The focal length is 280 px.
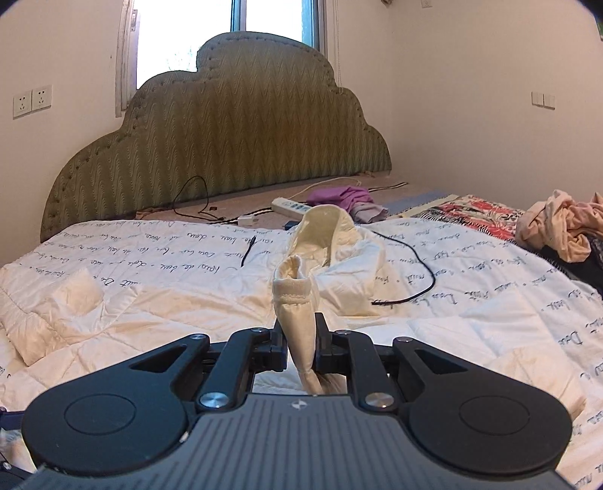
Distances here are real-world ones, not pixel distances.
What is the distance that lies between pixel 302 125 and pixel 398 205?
651 mm

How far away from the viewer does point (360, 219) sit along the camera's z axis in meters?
0.847

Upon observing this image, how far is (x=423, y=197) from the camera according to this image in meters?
1.229

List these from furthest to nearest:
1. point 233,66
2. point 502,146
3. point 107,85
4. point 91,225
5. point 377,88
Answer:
1. point 377,88
2. point 502,146
3. point 233,66
4. point 107,85
5. point 91,225

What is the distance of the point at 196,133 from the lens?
100.2cm

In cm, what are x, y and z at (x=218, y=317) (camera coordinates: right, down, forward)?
(-9.4, 7.8, 31.9)

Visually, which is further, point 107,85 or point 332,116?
point 332,116

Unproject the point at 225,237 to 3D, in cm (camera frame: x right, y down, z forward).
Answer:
(-15.5, -3.1, 58.6)

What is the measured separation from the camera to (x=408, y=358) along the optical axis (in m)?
0.075

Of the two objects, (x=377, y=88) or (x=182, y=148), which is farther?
(x=377, y=88)

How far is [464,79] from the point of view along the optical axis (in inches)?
53.82

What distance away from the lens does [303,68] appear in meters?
1.226

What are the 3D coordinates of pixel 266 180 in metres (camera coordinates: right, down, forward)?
(-0.150, -0.338, 1.301)

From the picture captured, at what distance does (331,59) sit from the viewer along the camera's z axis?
53.11 inches

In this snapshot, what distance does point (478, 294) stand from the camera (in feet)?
1.197

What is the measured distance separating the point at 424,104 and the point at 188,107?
157.6 cm

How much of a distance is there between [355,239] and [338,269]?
13.3cm

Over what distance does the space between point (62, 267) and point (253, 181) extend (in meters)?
0.934

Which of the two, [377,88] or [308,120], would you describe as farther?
[377,88]

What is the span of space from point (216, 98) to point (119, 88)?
411 mm

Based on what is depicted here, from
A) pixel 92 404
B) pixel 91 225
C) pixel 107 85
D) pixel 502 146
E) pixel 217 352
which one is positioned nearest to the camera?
pixel 92 404

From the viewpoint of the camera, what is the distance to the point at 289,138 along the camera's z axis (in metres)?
1.313

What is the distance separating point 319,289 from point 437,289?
0.197m
